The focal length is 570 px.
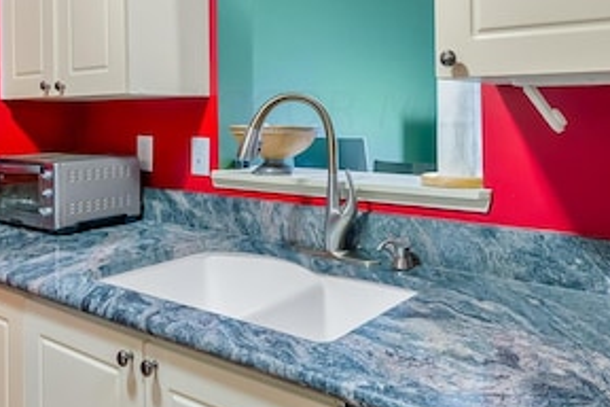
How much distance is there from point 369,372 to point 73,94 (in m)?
1.44

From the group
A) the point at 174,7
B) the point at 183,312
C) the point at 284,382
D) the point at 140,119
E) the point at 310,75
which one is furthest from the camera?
the point at 310,75

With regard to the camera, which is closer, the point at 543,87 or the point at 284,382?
the point at 284,382

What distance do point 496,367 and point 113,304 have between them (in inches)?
29.9

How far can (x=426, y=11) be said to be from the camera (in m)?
3.85

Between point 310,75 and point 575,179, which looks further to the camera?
point 310,75

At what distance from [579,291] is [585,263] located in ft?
0.20

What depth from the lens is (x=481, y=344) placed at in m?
0.99

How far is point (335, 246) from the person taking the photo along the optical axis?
155cm

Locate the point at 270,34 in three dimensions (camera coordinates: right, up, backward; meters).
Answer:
(-0.19, 0.92, -3.01)

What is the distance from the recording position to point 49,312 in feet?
4.68

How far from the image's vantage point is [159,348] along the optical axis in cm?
119

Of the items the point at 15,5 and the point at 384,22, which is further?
the point at 384,22

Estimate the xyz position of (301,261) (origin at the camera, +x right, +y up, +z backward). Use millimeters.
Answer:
(-3, -144, -1581)

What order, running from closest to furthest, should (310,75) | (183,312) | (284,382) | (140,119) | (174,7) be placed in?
(284,382) → (183,312) → (174,7) → (140,119) → (310,75)

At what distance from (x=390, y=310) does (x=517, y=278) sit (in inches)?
13.9

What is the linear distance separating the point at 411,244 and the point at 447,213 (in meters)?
0.13

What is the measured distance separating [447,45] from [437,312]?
519 millimetres

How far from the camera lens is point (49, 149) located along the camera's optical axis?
239 centimetres

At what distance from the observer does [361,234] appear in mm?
1596

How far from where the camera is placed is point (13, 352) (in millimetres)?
1541

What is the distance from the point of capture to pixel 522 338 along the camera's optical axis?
39.8 inches

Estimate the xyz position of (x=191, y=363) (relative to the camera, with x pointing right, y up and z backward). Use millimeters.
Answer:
(-203, -283, -1137)
